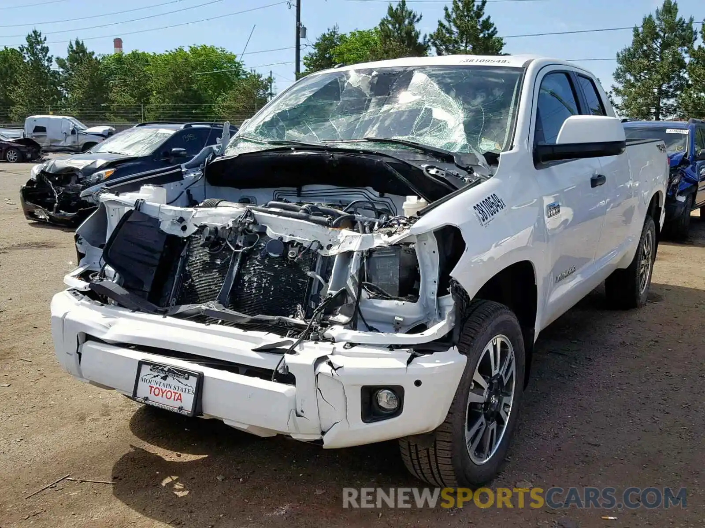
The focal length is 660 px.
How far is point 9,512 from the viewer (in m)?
2.87

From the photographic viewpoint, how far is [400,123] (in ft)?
12.9

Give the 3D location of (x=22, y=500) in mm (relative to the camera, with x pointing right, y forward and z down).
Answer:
(-1472, 2965, 1057)

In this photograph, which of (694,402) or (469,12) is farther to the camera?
(469,12)

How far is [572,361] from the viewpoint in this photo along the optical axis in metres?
4.77

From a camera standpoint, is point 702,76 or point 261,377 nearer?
point 261,377

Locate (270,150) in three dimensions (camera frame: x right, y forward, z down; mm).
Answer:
(-486, 3924, -673)

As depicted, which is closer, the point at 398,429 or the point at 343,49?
the point at 398,429

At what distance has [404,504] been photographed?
9.77 ft

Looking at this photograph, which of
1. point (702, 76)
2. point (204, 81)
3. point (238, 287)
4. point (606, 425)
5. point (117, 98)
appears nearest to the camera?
point (238, 287)

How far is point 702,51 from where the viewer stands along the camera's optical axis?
4059 centimetres

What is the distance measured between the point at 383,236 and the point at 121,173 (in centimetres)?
833

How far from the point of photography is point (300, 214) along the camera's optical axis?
3057mm

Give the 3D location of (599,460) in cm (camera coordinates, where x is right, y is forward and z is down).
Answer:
(125, 336, 99)

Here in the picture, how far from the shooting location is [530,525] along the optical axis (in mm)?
2812

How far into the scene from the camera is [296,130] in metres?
4.19

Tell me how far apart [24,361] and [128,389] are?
212 centimetres

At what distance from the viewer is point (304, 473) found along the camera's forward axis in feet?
10.6

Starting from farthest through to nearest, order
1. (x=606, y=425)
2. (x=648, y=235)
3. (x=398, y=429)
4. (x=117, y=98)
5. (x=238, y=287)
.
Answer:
(x=117, y=98)
(x=648, y=235)
(x=606, y=425)
(x=238, y=287)
(x=398, y=429)

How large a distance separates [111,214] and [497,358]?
2.09m

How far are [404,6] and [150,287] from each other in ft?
146

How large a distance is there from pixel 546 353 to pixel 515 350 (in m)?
1.84

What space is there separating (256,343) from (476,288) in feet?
3.09
